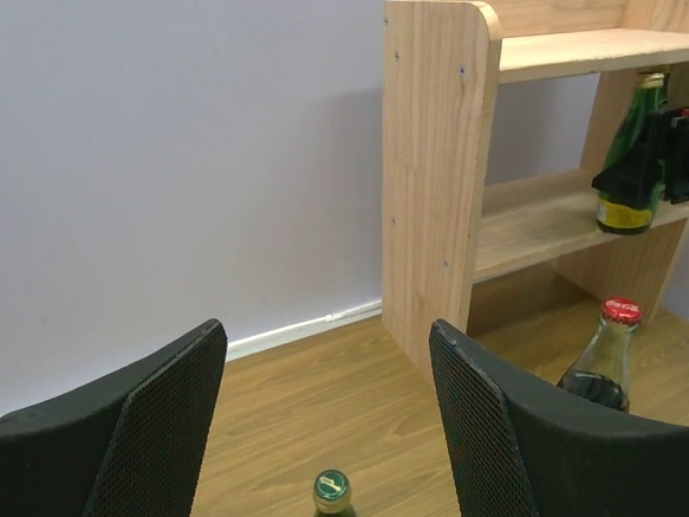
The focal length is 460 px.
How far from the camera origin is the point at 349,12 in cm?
61.0

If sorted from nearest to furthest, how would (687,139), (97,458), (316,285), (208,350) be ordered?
1. (97,458)
2. (208,350)
3. (687,139)
4. (316,285)

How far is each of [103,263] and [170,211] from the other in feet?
0.376

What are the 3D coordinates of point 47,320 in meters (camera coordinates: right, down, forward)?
(-0.406, 0.084, 0.624)

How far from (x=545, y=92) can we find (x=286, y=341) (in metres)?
0.601

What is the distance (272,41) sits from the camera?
0.587m

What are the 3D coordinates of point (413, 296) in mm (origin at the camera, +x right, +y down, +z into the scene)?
(97, 54, 653)

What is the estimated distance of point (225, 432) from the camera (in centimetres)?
60.2

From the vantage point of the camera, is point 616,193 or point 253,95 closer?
point 616,193

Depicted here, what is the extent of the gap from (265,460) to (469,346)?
518mm

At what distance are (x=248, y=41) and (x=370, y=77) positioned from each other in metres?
0.177

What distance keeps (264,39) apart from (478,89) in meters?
0.294

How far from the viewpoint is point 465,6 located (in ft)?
1.380

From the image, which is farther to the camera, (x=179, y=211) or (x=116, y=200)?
(x=179, y=211)

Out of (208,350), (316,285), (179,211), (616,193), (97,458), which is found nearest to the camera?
(97,458)

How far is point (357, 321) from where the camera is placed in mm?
804

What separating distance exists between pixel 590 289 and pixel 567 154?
25.4 centimetres

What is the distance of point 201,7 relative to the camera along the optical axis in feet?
1.766

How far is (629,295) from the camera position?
2.522 feet

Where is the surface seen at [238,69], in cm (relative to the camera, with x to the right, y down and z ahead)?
(-13.3, -23.7, 58.5)

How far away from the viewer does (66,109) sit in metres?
0.527

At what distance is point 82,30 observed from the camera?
50.2cm
